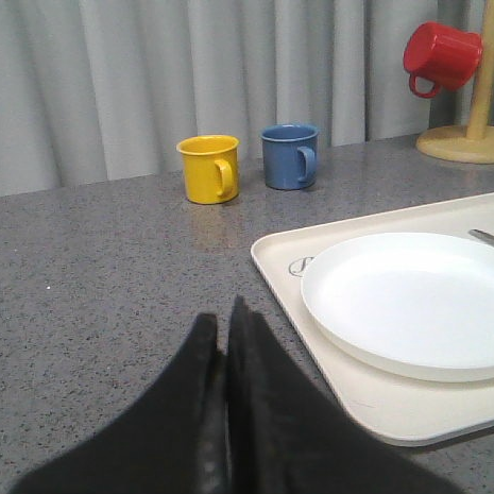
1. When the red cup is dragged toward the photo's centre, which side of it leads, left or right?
left
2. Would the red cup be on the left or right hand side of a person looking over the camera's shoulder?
right
